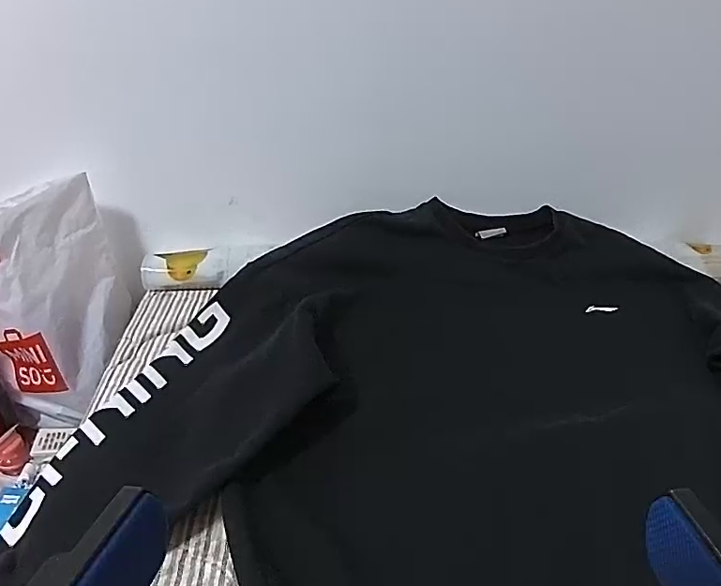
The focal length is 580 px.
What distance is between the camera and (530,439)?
438 millimetres

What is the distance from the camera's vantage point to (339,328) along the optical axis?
0.589 metres

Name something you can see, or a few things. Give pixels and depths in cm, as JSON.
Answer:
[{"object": "white plastic bag", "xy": [51, 305], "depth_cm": 62.5}, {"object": "black sweatshirt", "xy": [492, 427], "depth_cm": 45.5}]

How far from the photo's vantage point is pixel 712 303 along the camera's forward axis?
602 mm

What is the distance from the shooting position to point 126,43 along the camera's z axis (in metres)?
0.635

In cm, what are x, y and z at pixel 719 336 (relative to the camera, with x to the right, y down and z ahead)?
(38.5, 4.3, 53.1)

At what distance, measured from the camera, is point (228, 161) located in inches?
27.85

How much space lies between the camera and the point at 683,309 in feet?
2.047

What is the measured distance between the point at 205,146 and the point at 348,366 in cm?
35.6

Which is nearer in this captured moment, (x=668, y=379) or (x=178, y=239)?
(x=668, y=379)

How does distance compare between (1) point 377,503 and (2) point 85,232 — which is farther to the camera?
(2) point 85,232

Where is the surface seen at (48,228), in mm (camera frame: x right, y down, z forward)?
(-372, -80, 610)

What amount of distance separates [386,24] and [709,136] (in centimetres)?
48.8

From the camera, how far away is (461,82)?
0.676 m

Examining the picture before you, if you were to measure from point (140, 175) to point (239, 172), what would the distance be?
0.135 meters

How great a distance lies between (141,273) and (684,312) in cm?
68.8

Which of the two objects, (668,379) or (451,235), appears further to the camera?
(451,235)

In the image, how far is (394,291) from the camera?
0.658 meters
